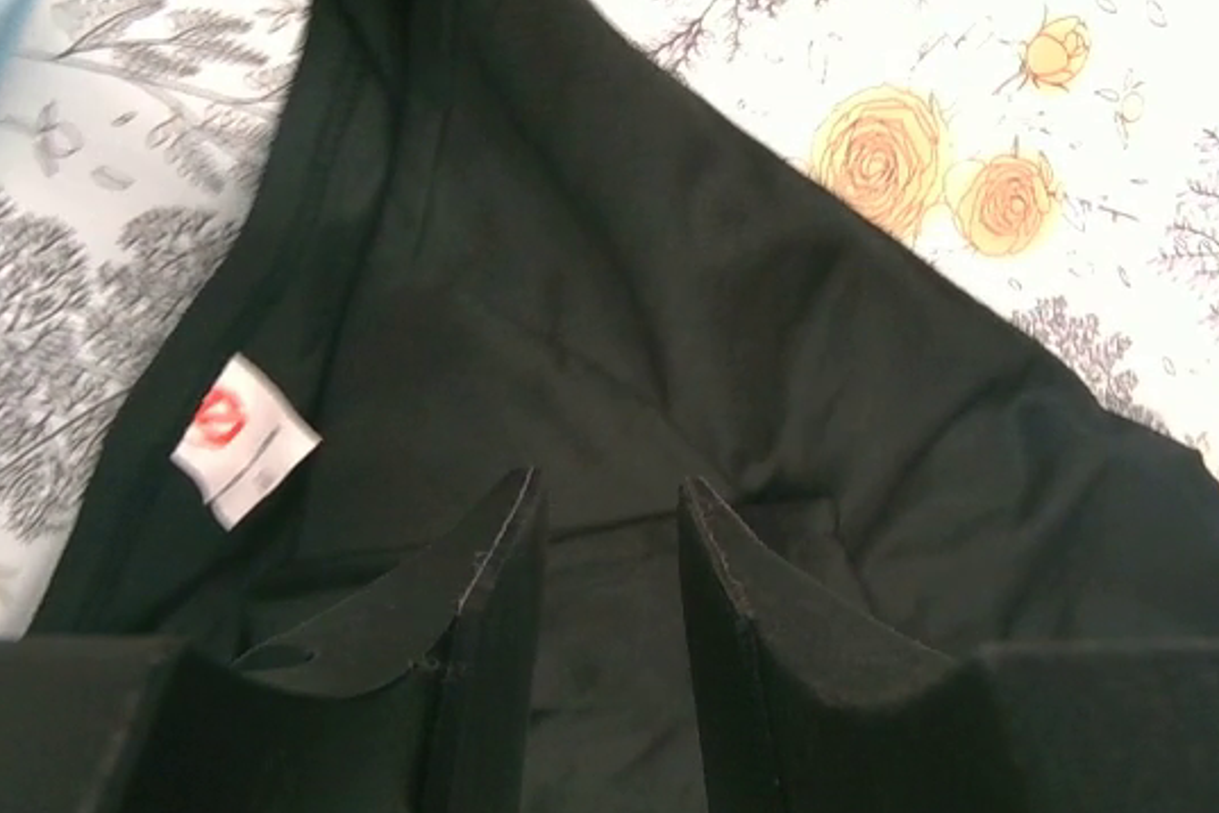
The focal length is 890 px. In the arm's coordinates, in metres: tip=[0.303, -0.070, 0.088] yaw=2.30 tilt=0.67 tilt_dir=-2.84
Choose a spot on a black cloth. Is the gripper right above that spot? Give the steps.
Black cloth: at (511, 257)
Going straight down, the gripper lands at: (518, 386)
Offset right in the image ≈ -0.002 m
Offset up in the image ≈ 0.031 m
Image right, in the arm's axes = (cos(yaw), sin(yaw)) = (cos(2.30), sin(2.30)) = (-0.666, 0.746)
Image up, in the arm's axes = (-sin(yaw), cos(yaw)) = (-0.746, -0.666)
Move = offset right * image right + offset up * image up = -0.002 * (-0.666, 0.746) + 0.031 * (-0.746, -0.666) = (-0.022, -0.022) m
New position = tip + move = (0.303, -0.070) + (-0.022, -0.022) = (0.281, -0.092) m
Distance to move = sqrt((-0.022)^2 + (-0.022)^2) = 0.031 m
Lined up (within 0.02 m)? 0.031 >= 0.02, so no
